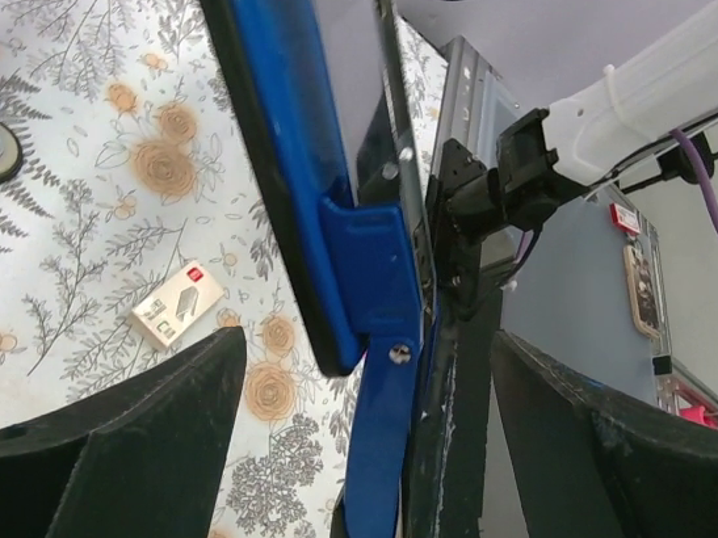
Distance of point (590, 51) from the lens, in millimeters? Depth: 686 mm.
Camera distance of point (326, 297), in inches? 5.2 in, roughly.
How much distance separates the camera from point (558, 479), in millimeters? Estimated at 94 mm.
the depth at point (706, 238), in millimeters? Somewhere near 2295 mm.
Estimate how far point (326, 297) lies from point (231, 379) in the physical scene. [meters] That's roughly 0.033 m.
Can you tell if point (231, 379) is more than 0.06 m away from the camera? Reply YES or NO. YES
